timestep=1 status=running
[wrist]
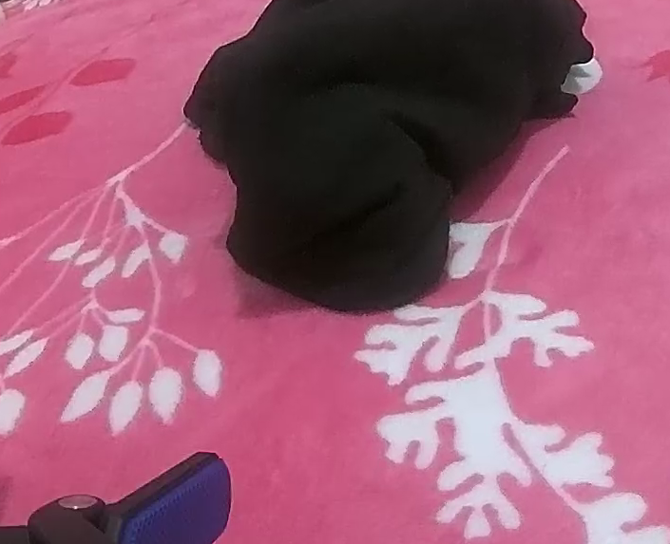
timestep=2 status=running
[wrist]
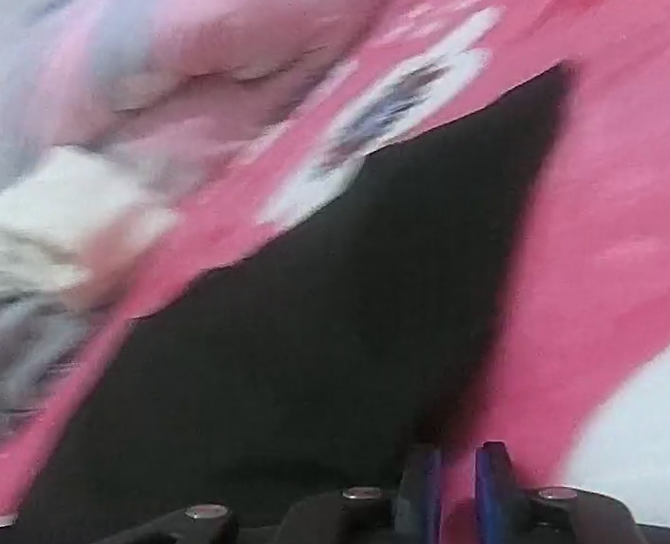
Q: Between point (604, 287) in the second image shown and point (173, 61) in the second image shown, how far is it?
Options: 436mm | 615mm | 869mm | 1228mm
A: 869mm
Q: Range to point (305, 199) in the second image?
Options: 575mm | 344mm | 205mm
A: 575mm
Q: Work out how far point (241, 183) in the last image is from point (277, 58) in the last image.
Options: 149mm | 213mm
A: 213mm
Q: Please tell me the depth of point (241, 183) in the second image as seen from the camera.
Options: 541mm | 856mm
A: 856mm
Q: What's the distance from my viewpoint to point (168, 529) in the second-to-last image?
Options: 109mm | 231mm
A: 109mm
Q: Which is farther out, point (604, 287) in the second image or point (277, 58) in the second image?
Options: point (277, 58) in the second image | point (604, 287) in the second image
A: point (277, 58) in the second image
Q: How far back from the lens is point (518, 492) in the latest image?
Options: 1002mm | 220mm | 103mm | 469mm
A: 103mm
